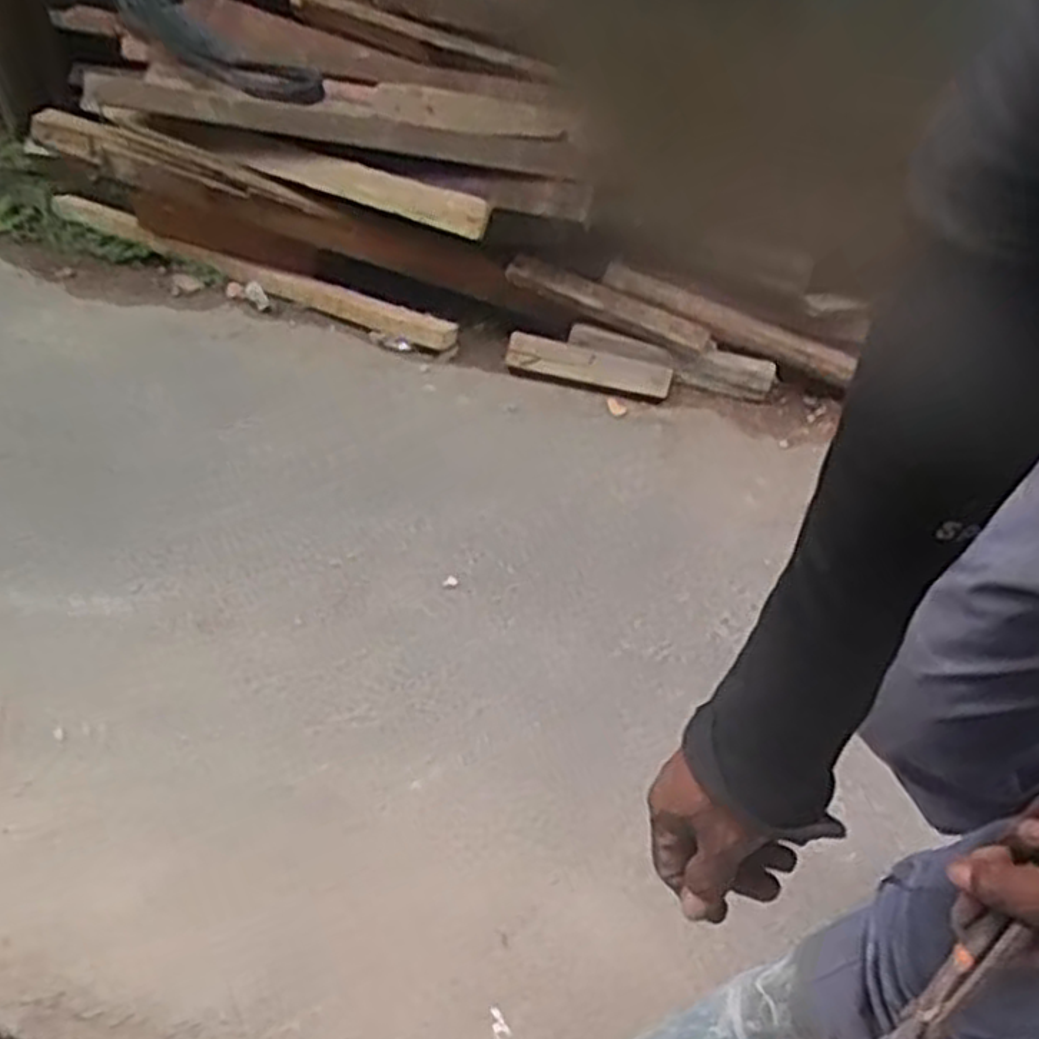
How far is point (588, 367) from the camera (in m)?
1.55
